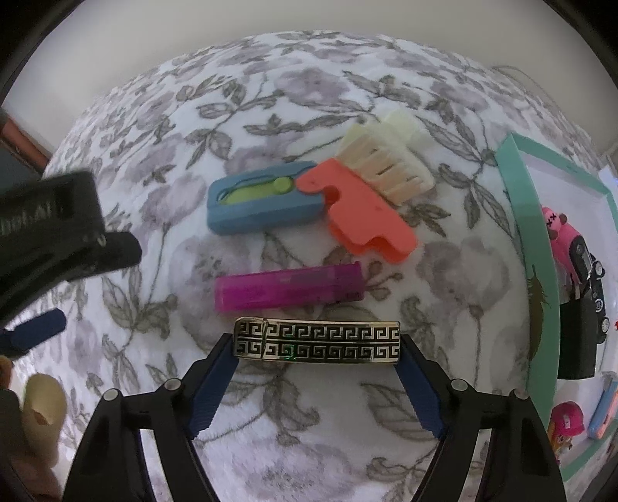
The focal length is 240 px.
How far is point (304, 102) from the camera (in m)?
0.165
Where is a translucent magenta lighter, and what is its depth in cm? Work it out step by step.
Position in the image: (287, 289)
Endpoints: (214, 296), (365, 280)
Size in pixels = sqrt((365 - 214)**2 + (296 - 280)**2) = 152 px
Actual size ~ 8.1 cm
Depth = focal length * actual size / size in pixels = 240 * 8.1 / 152 = 12.8 cm
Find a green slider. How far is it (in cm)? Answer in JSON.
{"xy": [256, 192], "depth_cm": 12.7}
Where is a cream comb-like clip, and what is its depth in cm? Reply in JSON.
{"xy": [389, 162], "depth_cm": 10.8}
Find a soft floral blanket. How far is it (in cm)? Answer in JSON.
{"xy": [270, 443], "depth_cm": 10.8}
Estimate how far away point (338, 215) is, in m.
0.116
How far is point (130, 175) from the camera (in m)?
0.169
